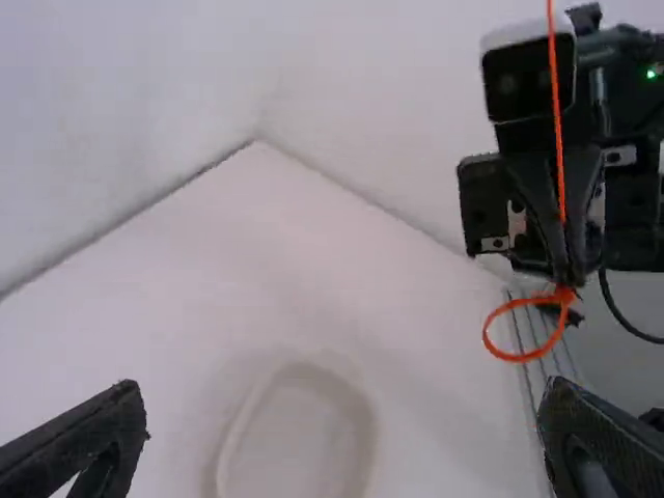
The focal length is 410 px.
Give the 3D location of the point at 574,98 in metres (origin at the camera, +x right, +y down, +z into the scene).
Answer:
(0.119, -0.079, 0.205)

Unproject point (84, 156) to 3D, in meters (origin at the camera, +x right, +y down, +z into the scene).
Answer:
(-0.281, -0.106, 0.440)

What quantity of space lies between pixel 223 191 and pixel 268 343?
1.057 feet

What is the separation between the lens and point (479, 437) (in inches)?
21.97

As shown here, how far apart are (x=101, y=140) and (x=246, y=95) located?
1.231 feet

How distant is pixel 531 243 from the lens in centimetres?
22.5

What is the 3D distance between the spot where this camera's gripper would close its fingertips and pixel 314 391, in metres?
0.407

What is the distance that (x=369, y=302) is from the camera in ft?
2.195

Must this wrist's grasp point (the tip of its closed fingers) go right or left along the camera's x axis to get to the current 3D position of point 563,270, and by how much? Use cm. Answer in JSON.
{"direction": "right", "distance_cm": 9.2}

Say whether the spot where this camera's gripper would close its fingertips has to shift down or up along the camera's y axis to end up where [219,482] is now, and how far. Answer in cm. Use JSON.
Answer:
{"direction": "down", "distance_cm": 17.5}

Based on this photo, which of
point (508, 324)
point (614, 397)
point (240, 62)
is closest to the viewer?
point (240, 62)

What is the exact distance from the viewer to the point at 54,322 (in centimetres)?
40.4

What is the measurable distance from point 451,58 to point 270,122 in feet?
1.390

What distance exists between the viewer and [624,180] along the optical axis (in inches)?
8.92

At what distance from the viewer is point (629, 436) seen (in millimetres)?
66

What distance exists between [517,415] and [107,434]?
0.676m

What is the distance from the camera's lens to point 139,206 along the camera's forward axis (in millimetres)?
591

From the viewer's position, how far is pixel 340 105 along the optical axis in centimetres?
89.3

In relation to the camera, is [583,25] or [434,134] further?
[434,134]

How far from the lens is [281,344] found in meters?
0.517

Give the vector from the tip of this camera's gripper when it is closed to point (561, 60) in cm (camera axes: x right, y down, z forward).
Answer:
(10.7, -12.8, 10.0)

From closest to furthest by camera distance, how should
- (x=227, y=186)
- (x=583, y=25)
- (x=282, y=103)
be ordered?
(x=583, y=25) → (x=227, y=186) → (x=282, y=103)

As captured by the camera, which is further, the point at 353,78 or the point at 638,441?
the point at 353,78

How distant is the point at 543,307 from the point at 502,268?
5.57 inches

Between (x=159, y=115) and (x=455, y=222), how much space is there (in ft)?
2.231

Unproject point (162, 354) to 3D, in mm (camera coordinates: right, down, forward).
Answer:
(-191, 109, 432)

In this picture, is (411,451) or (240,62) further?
(240,62)
